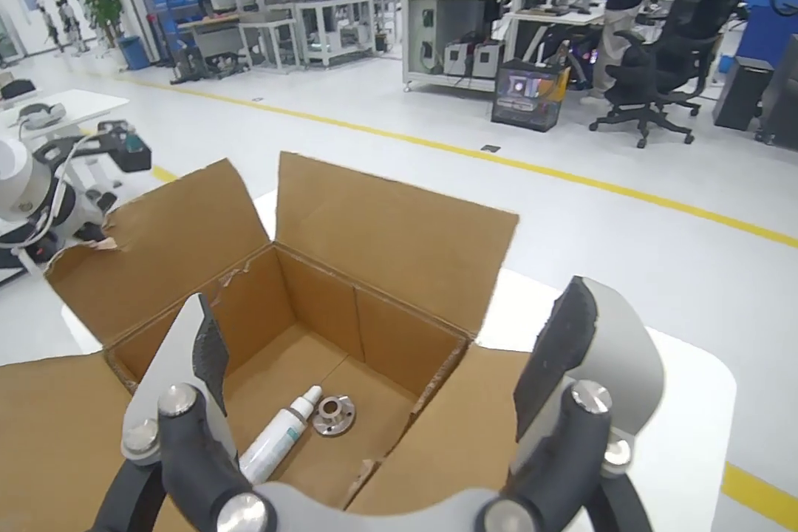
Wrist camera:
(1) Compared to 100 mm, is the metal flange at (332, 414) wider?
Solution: Nope.
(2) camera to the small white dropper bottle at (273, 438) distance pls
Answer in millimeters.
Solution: 404
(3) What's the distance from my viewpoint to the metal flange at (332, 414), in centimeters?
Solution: 43.3
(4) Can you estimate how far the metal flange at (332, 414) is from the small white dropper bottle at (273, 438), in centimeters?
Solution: 7.2
